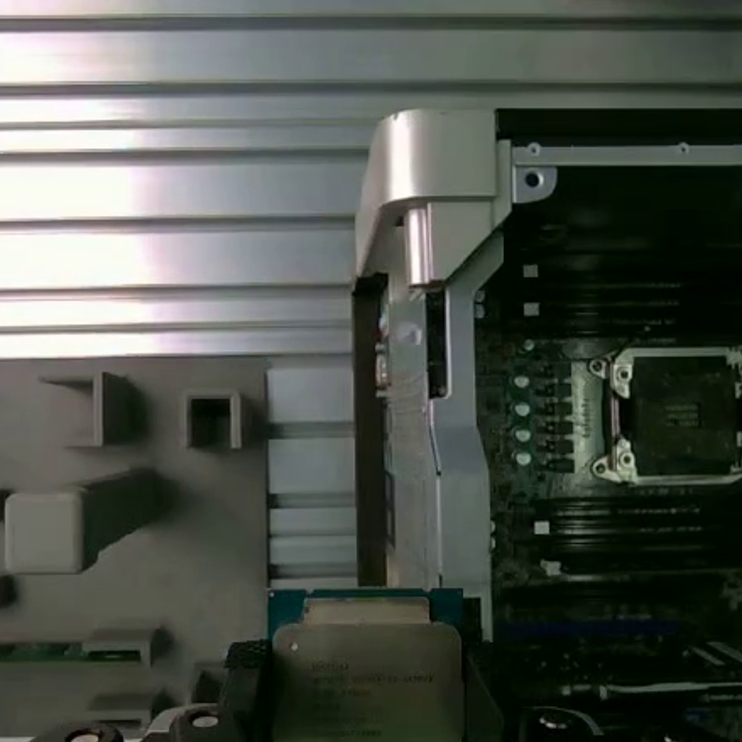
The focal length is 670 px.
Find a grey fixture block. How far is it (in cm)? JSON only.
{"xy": [60, 529], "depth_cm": 23.4}
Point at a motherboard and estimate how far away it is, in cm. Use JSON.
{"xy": [675, 391], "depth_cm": 36.5}
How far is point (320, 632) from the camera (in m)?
0.15
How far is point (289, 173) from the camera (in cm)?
38.9
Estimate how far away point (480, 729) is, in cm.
13.4
